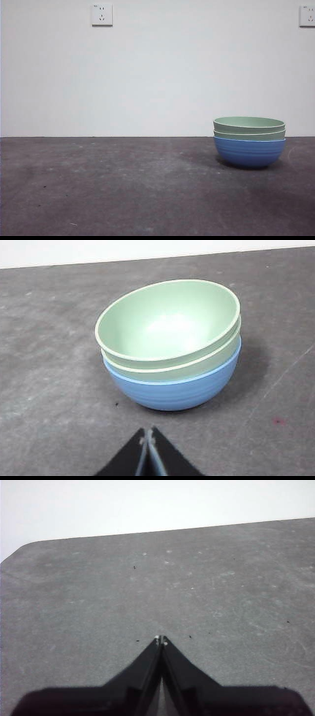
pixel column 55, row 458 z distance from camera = 292 millimeters.
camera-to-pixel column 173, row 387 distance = 276 millimeters.
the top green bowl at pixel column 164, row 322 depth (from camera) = 392 millimeters.
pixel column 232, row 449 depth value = 274 millimeters.
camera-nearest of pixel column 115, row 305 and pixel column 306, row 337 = Pixel column 115, row 305.
